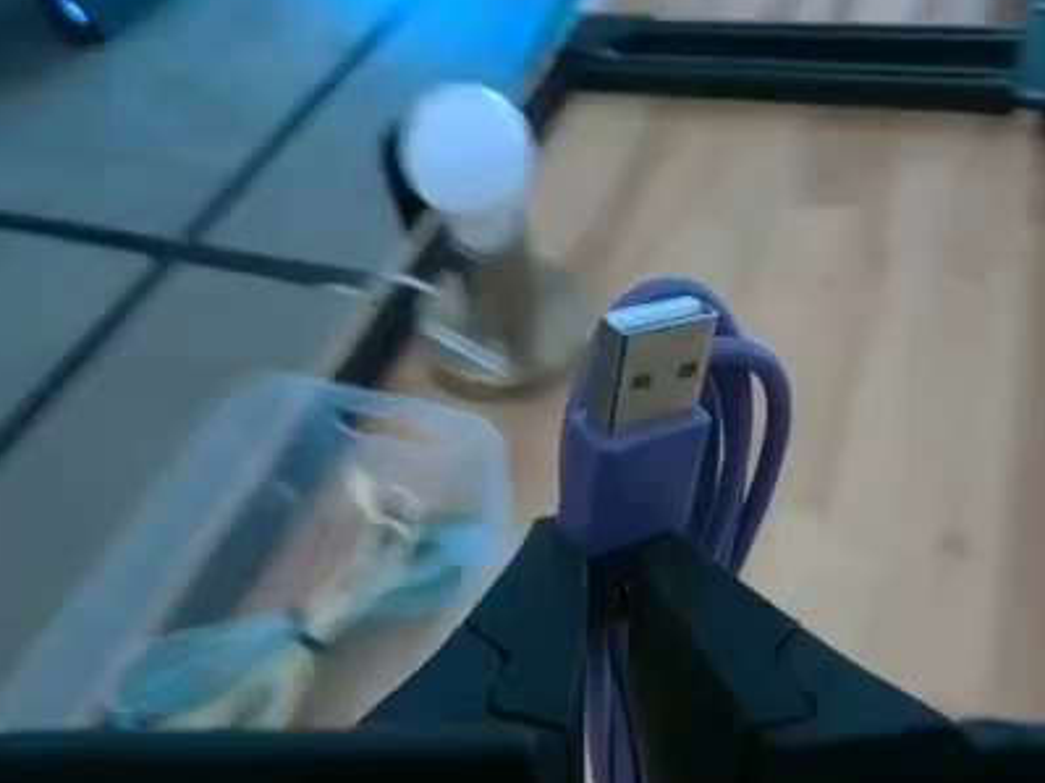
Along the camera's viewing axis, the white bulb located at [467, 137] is 14.6 in out.
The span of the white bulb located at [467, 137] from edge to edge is 2.6 in.
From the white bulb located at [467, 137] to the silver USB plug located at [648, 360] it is 12.2 in.
